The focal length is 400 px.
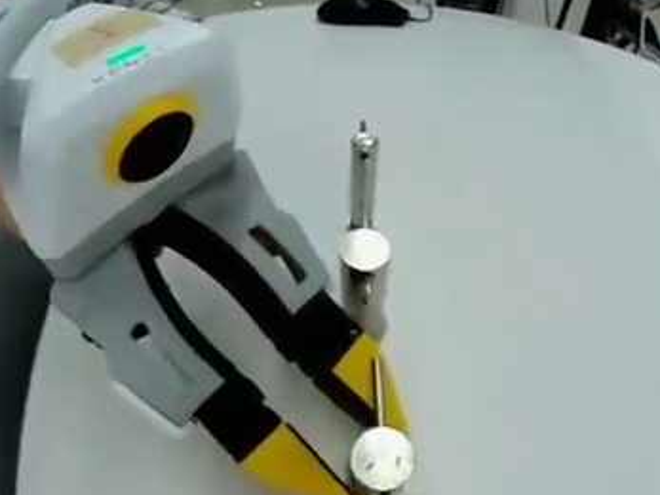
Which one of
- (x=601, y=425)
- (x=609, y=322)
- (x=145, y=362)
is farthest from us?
(x=609, y=322)

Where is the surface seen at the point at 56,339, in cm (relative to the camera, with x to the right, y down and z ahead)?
(-17.0, 4.6, 20.3)

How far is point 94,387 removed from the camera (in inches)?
7.25

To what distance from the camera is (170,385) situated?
0.366ft

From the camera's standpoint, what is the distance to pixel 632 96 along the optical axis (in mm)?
380

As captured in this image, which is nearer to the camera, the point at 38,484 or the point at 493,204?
the point at 38,484

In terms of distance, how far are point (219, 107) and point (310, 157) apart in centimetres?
18.4

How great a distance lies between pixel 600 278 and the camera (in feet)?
0.70

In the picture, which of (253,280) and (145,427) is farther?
(145,427)

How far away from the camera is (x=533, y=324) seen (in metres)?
0.20

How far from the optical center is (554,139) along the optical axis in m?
0.30

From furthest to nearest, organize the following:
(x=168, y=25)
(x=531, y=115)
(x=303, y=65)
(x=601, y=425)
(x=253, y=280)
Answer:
(x=303, y=65) > (x=531, y=115) > (x=601, y=425) > (x=253, y=280) > (x=168, y=25)

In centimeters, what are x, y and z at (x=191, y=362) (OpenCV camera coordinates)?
(-4.4, 3.4, 11.6)

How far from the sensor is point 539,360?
18.3 centimetres

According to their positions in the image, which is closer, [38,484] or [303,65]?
[38,484]

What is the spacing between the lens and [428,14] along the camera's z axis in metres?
0.48

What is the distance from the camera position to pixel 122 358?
10.9cm

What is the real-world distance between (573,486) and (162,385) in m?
0.18

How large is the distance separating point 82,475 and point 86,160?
0.17 m

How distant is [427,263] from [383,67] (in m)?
0.24

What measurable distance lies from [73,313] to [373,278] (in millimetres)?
104

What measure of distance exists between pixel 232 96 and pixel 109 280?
0.218ft

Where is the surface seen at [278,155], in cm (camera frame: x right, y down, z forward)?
(-3.7, -6.7, 28.5)
